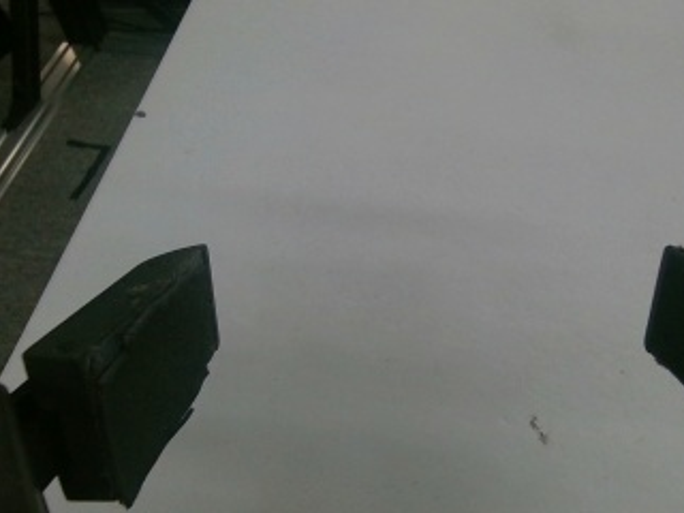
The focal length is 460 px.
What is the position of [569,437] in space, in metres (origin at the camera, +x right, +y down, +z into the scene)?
(0.073, 0.058, 0.141)

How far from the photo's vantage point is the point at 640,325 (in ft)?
0.524

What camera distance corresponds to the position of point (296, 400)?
15.3 cm

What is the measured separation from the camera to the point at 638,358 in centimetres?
15.3

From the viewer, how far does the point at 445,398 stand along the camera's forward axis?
0.151 metres

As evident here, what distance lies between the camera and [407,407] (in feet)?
0.493

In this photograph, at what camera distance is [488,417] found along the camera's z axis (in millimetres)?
146

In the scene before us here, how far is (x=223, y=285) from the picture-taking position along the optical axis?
17.7 centimetres

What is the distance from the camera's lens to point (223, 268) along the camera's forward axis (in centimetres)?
18.1

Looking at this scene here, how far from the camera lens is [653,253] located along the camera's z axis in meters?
0.178
